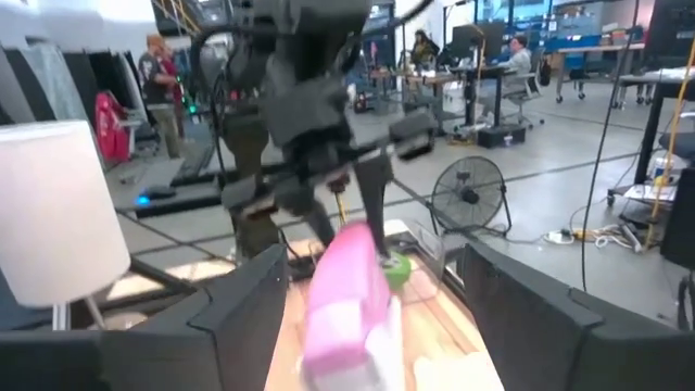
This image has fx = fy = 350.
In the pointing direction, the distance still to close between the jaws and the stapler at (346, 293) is 2.0 in.
